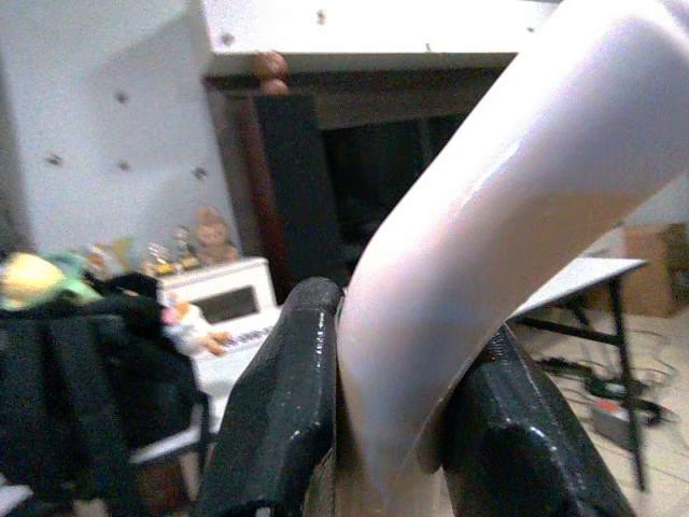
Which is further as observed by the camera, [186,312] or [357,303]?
[186,312]

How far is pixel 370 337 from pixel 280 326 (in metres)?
0.016

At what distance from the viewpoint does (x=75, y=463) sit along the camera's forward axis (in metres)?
0.555

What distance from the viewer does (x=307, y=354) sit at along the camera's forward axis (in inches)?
2.42

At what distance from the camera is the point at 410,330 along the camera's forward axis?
0.196 ft

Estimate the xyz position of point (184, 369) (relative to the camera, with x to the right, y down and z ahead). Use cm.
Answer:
(-25.6, 18.7, 69.9)

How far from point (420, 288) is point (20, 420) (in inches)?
25.10

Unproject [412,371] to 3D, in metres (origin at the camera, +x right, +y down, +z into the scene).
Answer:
(0.009, 0.016, 0.061)

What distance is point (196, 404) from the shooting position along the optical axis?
68.6 cm

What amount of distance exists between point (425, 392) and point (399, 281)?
0.016 m

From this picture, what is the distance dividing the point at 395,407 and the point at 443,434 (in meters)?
0.011

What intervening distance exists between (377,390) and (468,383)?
0.013 metres

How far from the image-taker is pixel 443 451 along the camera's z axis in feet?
0.226

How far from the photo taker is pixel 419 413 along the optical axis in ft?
0.206

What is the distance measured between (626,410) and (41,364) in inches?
48.61

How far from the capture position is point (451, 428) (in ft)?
0.218

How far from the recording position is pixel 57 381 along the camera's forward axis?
533 millimetres

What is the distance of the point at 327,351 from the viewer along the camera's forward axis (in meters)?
0.063

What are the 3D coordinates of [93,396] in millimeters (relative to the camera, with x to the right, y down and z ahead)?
(-311, 178, 539)

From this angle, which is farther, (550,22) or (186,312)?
(186,312)

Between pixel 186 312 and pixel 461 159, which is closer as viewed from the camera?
pixel 461 159
